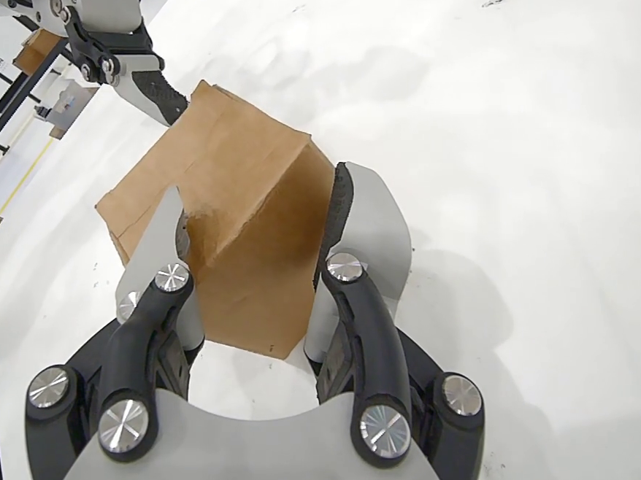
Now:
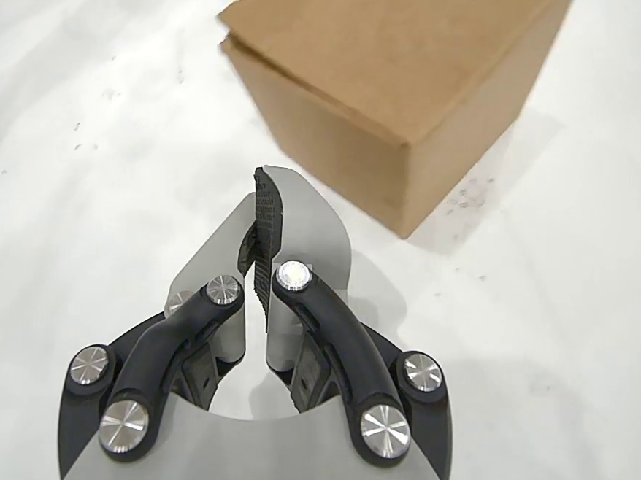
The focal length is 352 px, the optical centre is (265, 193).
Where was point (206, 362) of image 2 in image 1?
on the gripper
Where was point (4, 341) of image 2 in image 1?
hidden
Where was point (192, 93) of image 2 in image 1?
hidden
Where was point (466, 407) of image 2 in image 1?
out of view
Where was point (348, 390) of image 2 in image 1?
on the gripper
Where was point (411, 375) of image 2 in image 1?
on the gripper
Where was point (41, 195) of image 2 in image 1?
[75, 329]
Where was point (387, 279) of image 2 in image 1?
hidden
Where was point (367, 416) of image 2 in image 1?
on the gripper
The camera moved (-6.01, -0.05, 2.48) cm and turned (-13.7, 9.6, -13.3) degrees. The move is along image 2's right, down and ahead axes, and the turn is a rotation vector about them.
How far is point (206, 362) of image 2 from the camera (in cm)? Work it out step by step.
Match in image 1: it moves with the camera, so can't triangulate
Depth by eye ≈ 7.8 cm
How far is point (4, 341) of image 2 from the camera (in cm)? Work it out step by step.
Match in image 1: hidden, so can't triangulate
Depth by eye ≈ 21.0 cm
